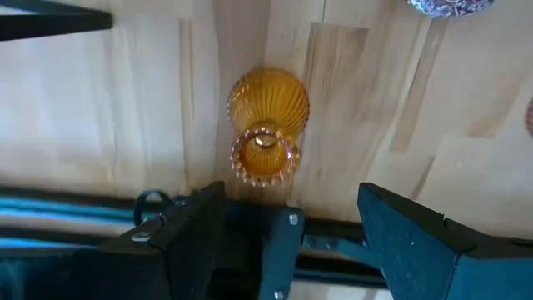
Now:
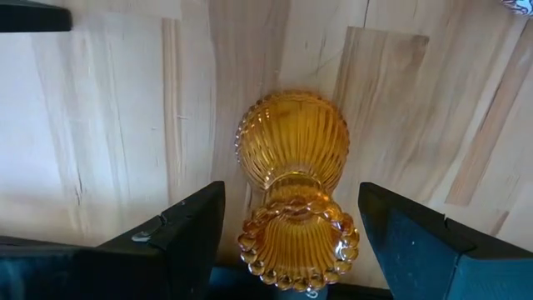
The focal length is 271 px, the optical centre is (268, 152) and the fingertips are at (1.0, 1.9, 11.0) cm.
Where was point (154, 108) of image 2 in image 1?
[173, 85]
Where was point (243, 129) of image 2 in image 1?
[232, 98]
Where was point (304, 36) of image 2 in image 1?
[281, 29]
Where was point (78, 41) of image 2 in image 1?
[117, 36]
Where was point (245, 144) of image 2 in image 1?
[234, 108]
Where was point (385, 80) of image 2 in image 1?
[339, 60]
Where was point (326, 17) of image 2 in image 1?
[296, 15]
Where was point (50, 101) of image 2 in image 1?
[95, 81]
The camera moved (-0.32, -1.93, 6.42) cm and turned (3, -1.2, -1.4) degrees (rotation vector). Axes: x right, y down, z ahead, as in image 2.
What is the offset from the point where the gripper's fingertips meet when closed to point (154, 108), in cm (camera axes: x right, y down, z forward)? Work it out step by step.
Same point in image 1: (173, 85)
Lens distortion: small
Corrected for the turn = (173, 85) rotated by (-3, 1.2, 1.4) degrees = (182, 98)
Disparity in x = 182 − 154 = 28 px
Pixels from centre = 182 − 268 = -86 px
Depth = (focal length × move right − pixels from centre × move ahead) / disparity = (271 × (-0.32) − (-86) × 6.42) / 28 = (-86.72 − (-552.12)) / 28 = 465.4 / 28 = 16.6 cm
Right of the camera = (x − centre x) × depth / focal length = (154 − 268) × 16.6 / 271 = -7.0 cm
Down from the camera = (y − centre y) × depth / focal length = (108 − 152) × 16.6 / 271 = -2.7 cm
Offset = (right, down, depth) − fingertips = (-7.0, -2.7, 16.6) − (1.0, 1.9, 11.0) = (-8.0, -4.6, 5.6) cm
Between the fingers? no
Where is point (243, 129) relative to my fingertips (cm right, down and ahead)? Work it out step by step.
Same point in image 1: (232, 98)
Lens distortion: small
Corrected for the turn = (232, 98) rotated by (-3, 1.2, 1.4) degrees = (239, 112)
Disparity in y = 112 − 129 = -17 px
Pixels from centre = 112 − 152 = -40 px
Depth = (focal length × move down − pixels from centre × move ahead) / disparity = (271 × (-1.93) − (-40) × 6.42) / (-17) = (-523.03 − (-256.8)) / (-17) = -266.23 / (-17) = 15.7 cm
Right of the camera = (x − centre x) × depth / focal length = (243 − 268) × 15.7 / 271 = -1.4 cm
Down from the camera = (y − centre y) × depth / focal length = (129 − 152) × 15.7 / 271 = -1.3 cm
Offset = (right, down, depth) − fingertips = (-1.4, -1.3, 15.7) − (1.0, 1.9, 11.0) = (-2.4, -3.2, 4.7) cm
Between the fingers? no
